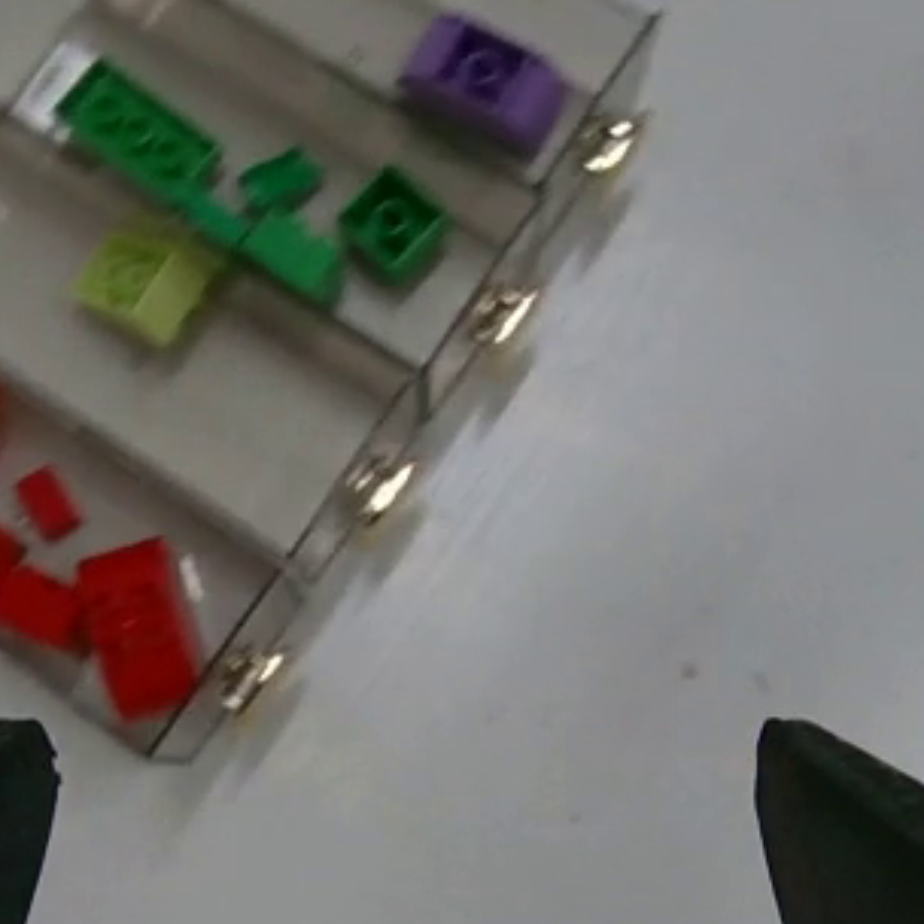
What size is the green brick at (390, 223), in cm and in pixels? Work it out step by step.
Actual size ~ 3.8 cm
Opposite edges: (362, 195), (431, 263)
Size in the image = sqrt((431 - 362)**2 + (263 - 195)**2) = 97 px
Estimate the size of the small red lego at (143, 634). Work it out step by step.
Actual size ~ 5.9 cm
Opposite edges: (116, 552), (168, 708)
Size in the image = sqrt((168 - 116)**2 + (708 - 552)**2) = 164 px
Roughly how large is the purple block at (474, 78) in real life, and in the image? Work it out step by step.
Actual size ~ 6.2 cm
Opposite edges: (416, 49), (558, 120)
Size in the image = sqrt((558 - 416)**2 + (120 - 49)**2) = 159 px
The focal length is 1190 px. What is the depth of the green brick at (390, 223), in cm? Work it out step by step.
Distance = focal length * actual size / size in the image = 1190 * 3.8 / 97 = 46.6 cm
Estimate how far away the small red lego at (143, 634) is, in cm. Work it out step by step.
Distance = focal length * actual size / size in the image = 1190 * 5.9 / 164 = 42.8 cm
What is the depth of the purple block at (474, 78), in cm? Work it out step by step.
Distance = focal length * actual size / size in the image = 1190 * 6.2 / 159 = 46.4 cm
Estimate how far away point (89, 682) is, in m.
0.46
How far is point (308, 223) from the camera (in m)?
0.48
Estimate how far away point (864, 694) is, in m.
0.45
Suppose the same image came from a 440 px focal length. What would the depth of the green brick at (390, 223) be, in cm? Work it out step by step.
Distance = focal length * actual size / size in the image = 440 * 3.8 / 97 = 17.2 cm
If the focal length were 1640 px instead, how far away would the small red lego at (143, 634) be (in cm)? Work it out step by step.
Distance = focal length * actual size / size in the image = 1640 * 5.9 / 164 = 59.0 cm
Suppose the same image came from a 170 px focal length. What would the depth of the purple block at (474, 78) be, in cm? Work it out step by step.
Distance = focal length * actual size / size in the image = 170 * 6.2 / 159 = 6.6 cm
